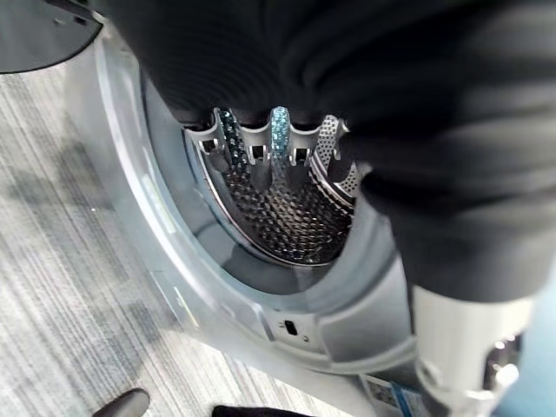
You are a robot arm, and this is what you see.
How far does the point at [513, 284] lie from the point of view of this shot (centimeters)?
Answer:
About 6.0 cm.
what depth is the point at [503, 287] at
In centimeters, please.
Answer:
Roughly 6.0 cm from the viewpoint.
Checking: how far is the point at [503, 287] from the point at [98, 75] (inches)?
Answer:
roughly 16.4 in
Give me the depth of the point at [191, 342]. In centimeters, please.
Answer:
Roughly 55.1 cm from the viewpoint.
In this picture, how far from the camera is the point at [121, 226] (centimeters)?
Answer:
Roughly 48.9 cm from the viewpoint.
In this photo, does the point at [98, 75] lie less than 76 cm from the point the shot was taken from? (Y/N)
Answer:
Y
